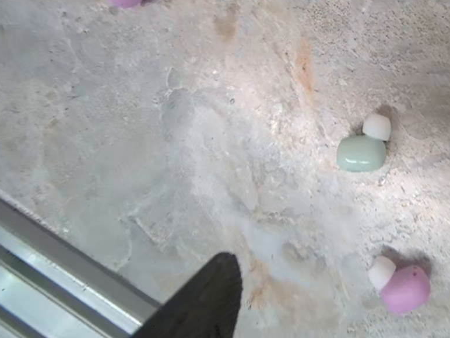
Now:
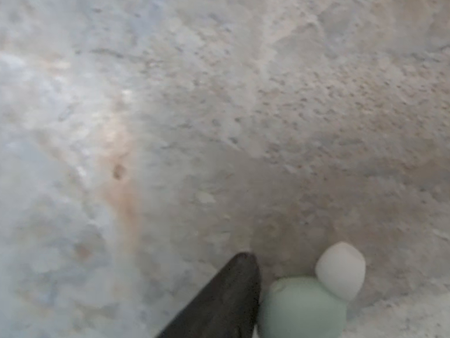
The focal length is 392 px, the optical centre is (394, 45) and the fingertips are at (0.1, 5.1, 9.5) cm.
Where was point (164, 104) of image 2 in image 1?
[322, 32]
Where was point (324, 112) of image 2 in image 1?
[400, 34]
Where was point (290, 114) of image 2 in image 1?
[381, 35]
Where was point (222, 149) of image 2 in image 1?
[349, 55]
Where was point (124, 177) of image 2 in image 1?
[306, 69]
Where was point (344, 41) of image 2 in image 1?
out of view
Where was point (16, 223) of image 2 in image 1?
[266, 89]
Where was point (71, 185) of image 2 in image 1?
[286, 72]
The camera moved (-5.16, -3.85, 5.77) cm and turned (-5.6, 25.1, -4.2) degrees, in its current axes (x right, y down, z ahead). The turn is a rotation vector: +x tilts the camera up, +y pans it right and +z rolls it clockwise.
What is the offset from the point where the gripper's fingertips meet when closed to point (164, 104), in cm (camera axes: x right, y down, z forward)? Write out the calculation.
In image 1: (322, 32)
Lens distortion: small
Without the rotation = (322, 32) rotated by (5.6, -25.1, 4.2) degrees = (116, -28)
Parallax in y = -28 − 104 = -132 px
Pixels from centre = -28 − 45 = -73 px
Depth = (focal length × move down − pixels from centre × move ahead) / parallax = (392 × (-3.85) − (-73) × 5.77) / (-132) = (-1509.2 − (-421.21)) / (-132) = -1087.99 / (-132) = 8.2 cm
Right of the camera = (x − centre x) × depth / focal length = (164 − 394) × 8.2 / 392 = -4.8 cm
Down from the camera = (y − centre y) × depth / focal length = (104 − 45) × 8.2 / 392 = 1.2 cm
From the fingertips = (right, down, depth) − fingertips = (-4.8, 1.2, 8.2) − (0.1, 5.1, 9.5) = (-4.9, -3.9, -1.3) cm
Between the fingers? no
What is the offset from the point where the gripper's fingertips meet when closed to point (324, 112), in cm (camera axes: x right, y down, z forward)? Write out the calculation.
In image 1: (400, 34)
Lens distortion: small
Without the rotation = (400, 34) rotated by (5.6, -25.1, 4.2) degrees = (219, -14)
Parallax in y = -14 − 112 = -126 px
Pixels from centre = -14 − 45 = -59 px
Depth = (focal length × move down − pixels from centre × move ahead) / parallax = (392 × (-3.85) − (-59) × 5.77) / (-126) = (-1509.2 − (-340.43)) / (-126) = -1168.77 / (-126) = 9.3 cm
Right of the camera = (x − centre x) × depth / focal length = (324 − 394) × 9.3 / 392 = -1.7 cm
Down from the camera = (y − centre y) × depth / focal length = (112 − 45) × 9.3 / 392 = 1.6 cm
From the fingertips = (right, down, depth) − fingertips = (-1.7, 1.6, 9.3) − (0.1, 5.1, 9.5) = (-1.8, -3.5, -0.2) cm
Between the fingers? no
